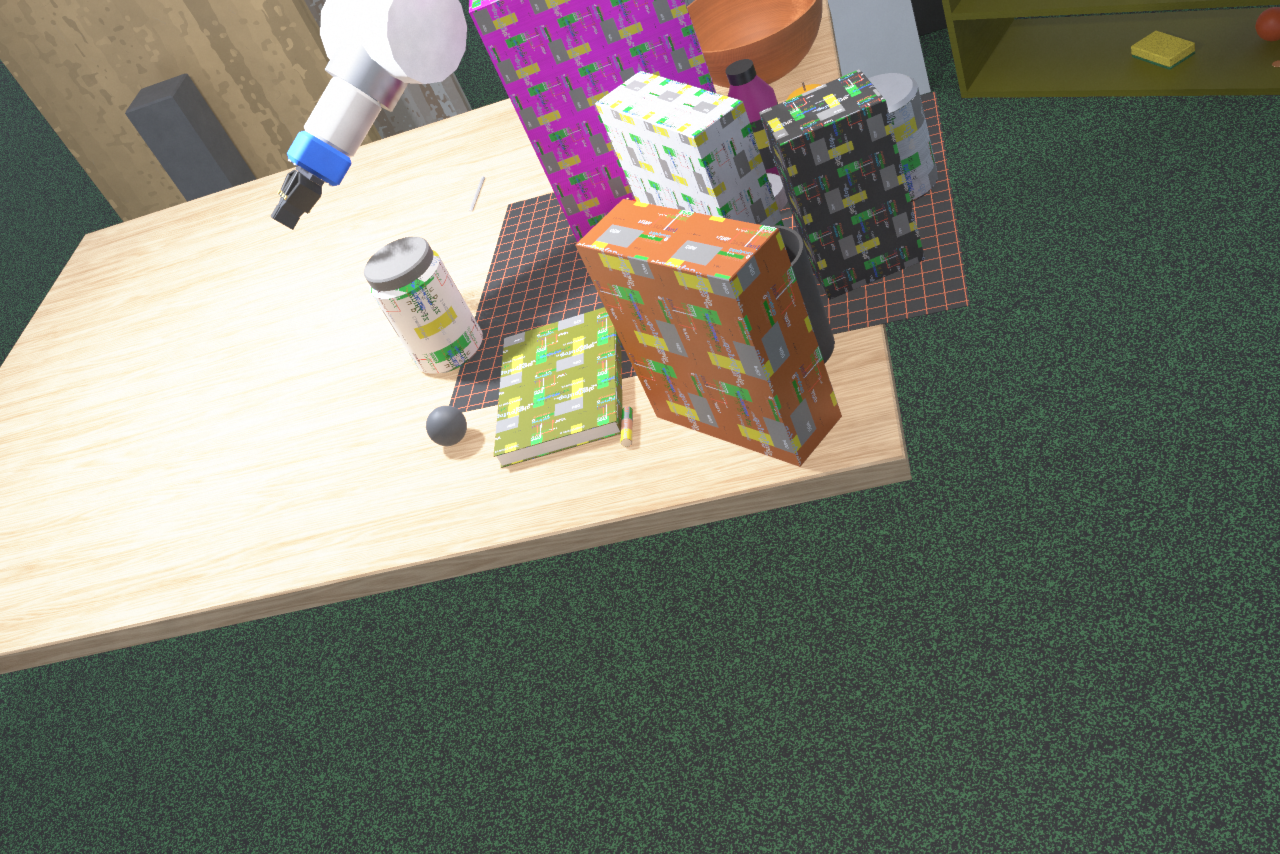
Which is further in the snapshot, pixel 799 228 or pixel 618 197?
pixel 618 197

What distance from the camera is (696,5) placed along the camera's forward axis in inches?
60.86

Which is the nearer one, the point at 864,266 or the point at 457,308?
the point at 864,266

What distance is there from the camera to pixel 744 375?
97.2cm

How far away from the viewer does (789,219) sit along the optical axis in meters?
1.279

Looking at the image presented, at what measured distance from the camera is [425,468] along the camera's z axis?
1.195 m

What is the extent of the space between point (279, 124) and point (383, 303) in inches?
68.00

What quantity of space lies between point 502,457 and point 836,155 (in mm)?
406

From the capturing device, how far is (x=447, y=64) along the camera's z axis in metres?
1.232

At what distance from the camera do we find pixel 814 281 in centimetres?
106.8

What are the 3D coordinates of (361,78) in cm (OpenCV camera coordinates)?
(-27.3, -34.1, 120.6)

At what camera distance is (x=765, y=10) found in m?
1.558

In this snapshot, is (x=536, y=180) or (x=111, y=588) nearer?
(x=111, y=588)

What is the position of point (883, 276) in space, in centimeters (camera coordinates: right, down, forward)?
(22.8, -14.1, 115.6)

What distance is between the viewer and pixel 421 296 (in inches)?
48.43

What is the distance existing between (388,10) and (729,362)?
50.1 cm

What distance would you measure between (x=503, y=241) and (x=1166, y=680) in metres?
1.046
